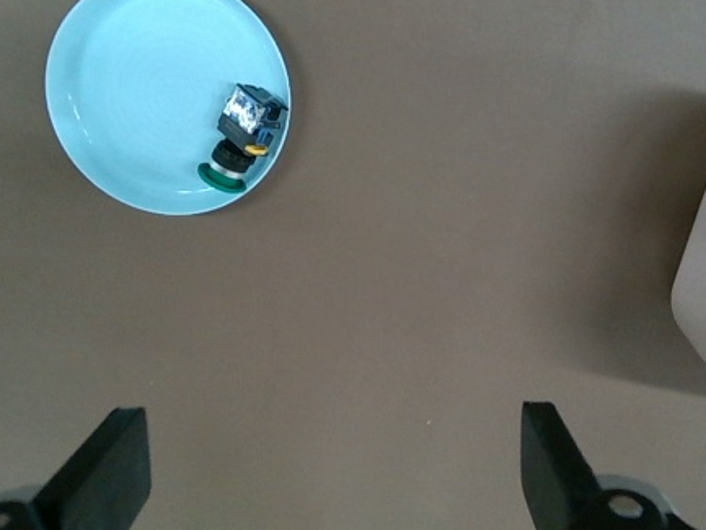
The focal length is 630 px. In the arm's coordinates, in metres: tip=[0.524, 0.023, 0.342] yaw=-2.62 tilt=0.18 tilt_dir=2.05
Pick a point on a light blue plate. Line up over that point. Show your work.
Light blue plate: at (129, 88)
Where the gripper would land: (368, 137)
Gap right in the picture ≈ -0.185 m
Gap up in the picture ≈ 0.044 m
Picture right, in the arm's axes = (cos(yaw), sin(yaw)) = (cos(-2.62), sin(-2.62)) = (-0.867, -0.498)
Picture up, in the arm's axes = (-sin(yaw), cos(yaw)) = (0.498, -0.867)
Move = gap right × picture right + gap up × picture up = -0.185 × (-0.867, -0.498) + 0.044 × (0.498, -0.867) = (0.182, 0.054) m
Goal = tip + move = (0.524, 0.023) + (0.182, 0.054) = (0.706, 0.077) m
Length of the move = √(0.182² + 0.054²) = 0.190 m
Lined up before the move (within 0.02 m)? 0.190 ≥ 0.02, so no
